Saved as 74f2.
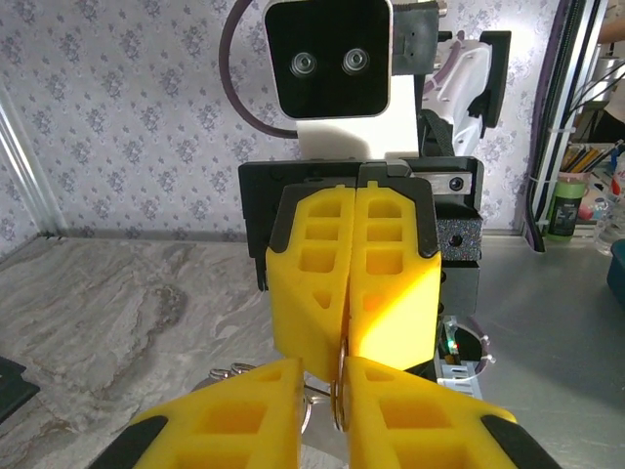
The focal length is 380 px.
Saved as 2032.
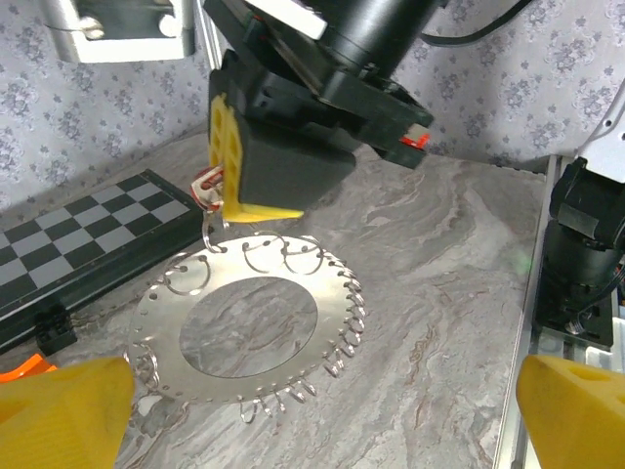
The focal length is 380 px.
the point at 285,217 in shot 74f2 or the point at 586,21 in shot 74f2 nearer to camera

the point at 285,217 in shot 74f2

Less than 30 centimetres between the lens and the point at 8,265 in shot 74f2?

no

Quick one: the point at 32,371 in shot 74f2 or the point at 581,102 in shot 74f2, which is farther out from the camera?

the point at 581,102 in shot 74f2

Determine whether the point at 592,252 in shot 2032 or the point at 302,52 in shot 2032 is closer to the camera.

the point at 302,52 in shot 2032

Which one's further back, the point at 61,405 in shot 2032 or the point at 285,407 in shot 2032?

the point at 285,407 in shot 2032

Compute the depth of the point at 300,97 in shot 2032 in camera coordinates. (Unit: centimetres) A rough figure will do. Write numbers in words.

fourteen centimetres

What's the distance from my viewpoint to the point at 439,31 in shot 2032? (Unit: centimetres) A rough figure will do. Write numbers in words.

sixty-five centimetres

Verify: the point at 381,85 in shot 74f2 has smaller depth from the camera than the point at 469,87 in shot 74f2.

yes

